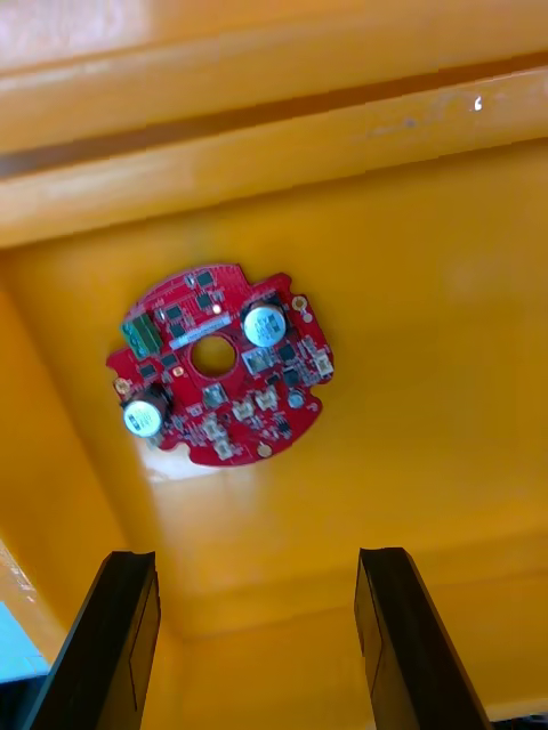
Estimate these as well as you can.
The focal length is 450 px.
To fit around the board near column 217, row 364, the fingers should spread 0.091 meters.
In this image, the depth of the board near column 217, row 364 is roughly 0.193 meters.
